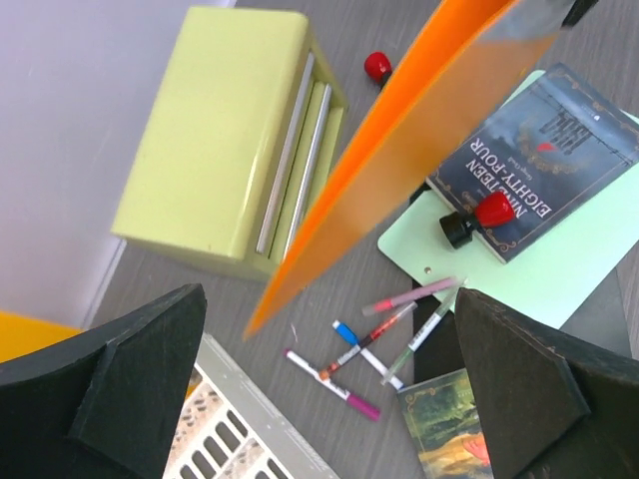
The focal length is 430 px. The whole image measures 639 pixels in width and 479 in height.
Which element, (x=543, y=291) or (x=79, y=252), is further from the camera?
(x=79, y=252)

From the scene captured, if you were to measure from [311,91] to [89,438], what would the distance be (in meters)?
0.515

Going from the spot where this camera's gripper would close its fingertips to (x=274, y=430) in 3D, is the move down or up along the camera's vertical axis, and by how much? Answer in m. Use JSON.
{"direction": "down", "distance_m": 0.192}

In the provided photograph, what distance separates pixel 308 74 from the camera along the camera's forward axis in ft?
1.636

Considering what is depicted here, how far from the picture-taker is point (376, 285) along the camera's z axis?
0.534 m

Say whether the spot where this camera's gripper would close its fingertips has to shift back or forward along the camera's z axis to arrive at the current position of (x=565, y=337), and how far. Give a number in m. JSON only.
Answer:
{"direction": "back", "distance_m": 0.054}

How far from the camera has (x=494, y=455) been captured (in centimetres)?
11.1

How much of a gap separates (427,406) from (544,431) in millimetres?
397

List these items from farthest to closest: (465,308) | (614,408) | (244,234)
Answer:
(244,234) > (465,308) > (614,408)

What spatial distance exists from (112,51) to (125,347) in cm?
66.1

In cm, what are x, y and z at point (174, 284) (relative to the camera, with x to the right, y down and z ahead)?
(-21.3, 6.7, 64.3)

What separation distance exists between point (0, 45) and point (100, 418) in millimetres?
596

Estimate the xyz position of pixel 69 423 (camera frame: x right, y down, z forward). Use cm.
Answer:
(-4.3, 3.2, 7.6)

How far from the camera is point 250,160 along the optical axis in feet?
1.412

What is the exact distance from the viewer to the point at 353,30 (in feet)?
2.182

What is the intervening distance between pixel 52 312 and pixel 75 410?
669mm

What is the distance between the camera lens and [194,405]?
54.6 cm

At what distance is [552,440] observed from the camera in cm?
8.2

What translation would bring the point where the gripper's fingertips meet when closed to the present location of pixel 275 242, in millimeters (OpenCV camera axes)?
(-54, -15, 359)

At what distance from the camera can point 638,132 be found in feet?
1.505

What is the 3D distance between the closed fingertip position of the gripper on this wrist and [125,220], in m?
0.351

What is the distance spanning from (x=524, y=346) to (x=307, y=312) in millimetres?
472

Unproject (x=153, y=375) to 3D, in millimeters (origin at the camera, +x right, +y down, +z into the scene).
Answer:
(-42, 34, 110)

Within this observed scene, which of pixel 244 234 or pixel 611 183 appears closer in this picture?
pixel 244 234

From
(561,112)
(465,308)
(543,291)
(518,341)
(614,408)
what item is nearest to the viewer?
(614,408)

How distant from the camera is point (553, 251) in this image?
1.532 ft

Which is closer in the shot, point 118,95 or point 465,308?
point 465,308
